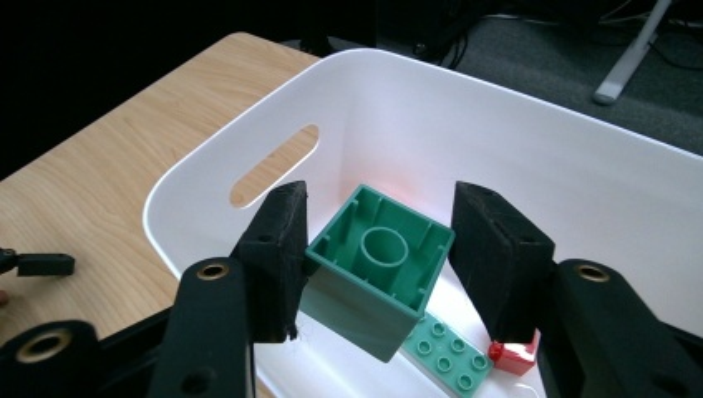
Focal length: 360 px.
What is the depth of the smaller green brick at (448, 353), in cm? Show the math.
True size: about 3.2 cm
Edges: (431, 377), (460, 339)
Size in pixels = sqrt((460 - 431)^2 + (377 - 339)^2) = 48 px
Depth = focal length * true size / size in pixels = 360 * 3.2 / 48 = 24.0 cm
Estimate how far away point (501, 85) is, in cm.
141.6
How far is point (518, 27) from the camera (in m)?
1.626
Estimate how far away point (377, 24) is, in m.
1.398
